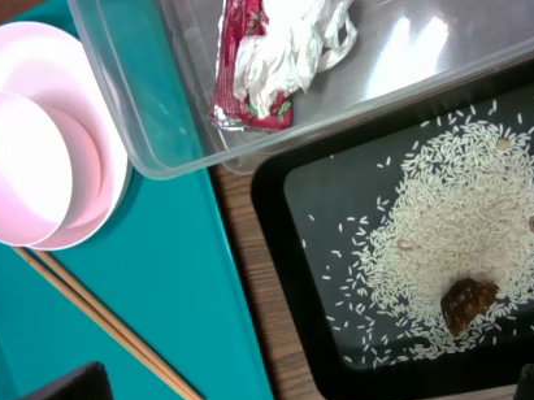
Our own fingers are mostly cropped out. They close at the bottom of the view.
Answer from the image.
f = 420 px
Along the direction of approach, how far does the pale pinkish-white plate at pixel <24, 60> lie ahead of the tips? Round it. 0.31 metres.
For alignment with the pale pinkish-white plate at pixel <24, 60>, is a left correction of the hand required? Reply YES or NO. YES.
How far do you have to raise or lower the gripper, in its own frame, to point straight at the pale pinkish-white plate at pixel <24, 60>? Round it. 0.06 metres up.
